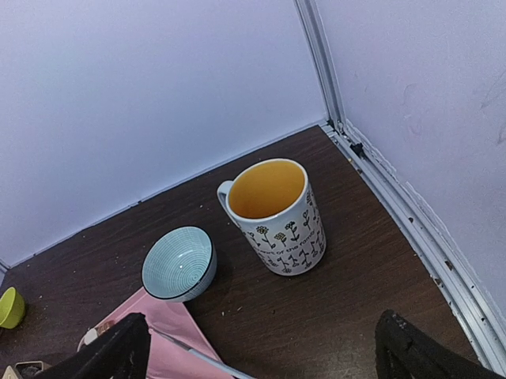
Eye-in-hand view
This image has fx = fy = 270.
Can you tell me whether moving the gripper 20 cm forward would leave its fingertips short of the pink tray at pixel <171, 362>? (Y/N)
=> N
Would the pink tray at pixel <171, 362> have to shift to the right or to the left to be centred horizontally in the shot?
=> Right
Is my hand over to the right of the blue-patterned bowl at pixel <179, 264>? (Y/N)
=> Y
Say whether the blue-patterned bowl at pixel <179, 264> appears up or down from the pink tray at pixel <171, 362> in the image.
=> Up
